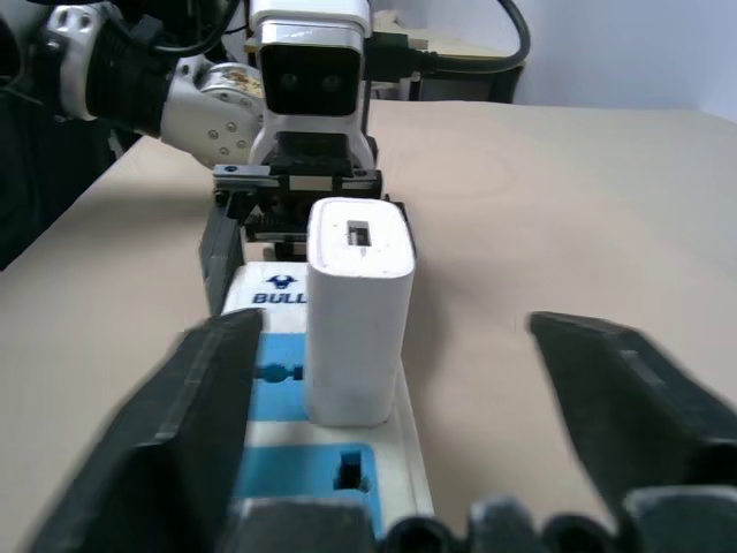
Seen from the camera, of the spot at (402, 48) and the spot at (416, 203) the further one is the spot at (416, 203).
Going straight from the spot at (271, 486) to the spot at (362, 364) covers 3.4 centimeters.
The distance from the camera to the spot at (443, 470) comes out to 15.7 centimeters.
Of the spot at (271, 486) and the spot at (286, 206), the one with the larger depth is the spot at (286, 206).
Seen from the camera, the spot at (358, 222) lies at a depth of 11.9 centimeters.
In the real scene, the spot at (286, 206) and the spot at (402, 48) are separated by 8.5 centimeters, point to point.
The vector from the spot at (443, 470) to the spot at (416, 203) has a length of 22.8 centimeters.
